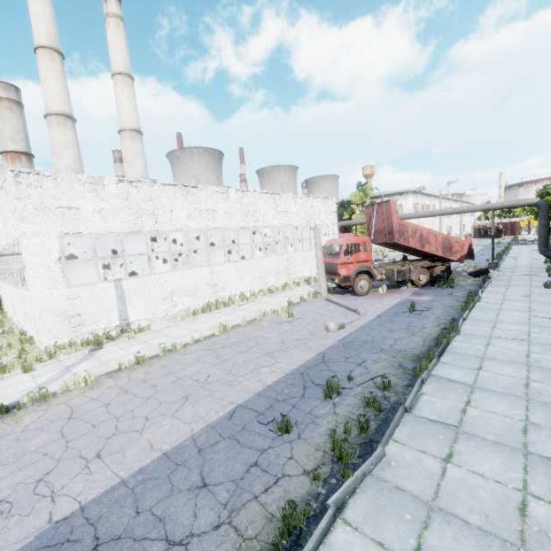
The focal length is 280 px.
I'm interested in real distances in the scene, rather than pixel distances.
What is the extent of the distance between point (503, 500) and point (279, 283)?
2035 centimetres

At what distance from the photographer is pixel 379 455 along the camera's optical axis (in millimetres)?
5062

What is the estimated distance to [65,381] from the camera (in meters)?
8.87

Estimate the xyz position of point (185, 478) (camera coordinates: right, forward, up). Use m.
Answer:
(-1.62, 5.08, -3.64)

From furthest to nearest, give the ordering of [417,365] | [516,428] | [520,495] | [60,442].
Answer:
[417,365]
[60,442]
[516,428]
[520,495]

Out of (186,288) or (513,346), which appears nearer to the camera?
(513,346)

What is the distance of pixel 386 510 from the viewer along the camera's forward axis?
421 centimetres

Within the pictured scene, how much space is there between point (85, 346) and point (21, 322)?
7363 mm

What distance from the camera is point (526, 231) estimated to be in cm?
7549

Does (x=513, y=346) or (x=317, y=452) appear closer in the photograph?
(x=317, y=452)

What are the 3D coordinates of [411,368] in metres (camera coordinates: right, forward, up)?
(3.95, 8.31, -2.71)

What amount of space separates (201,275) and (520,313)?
652 inches

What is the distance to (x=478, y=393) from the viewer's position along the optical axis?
22.4 feet

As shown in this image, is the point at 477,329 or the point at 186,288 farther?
the point at 186,288

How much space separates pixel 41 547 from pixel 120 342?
388 inches

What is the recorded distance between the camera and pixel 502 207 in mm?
22400

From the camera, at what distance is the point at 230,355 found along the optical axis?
10.5 metres

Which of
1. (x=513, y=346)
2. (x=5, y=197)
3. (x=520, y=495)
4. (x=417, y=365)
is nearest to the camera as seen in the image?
(x=520, y=495)

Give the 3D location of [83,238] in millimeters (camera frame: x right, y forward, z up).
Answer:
(-19757, 28925, 3804)

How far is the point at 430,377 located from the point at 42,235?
15.8 m

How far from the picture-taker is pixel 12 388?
9.34 m

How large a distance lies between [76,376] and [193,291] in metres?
8.69

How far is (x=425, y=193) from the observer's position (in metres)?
52.5
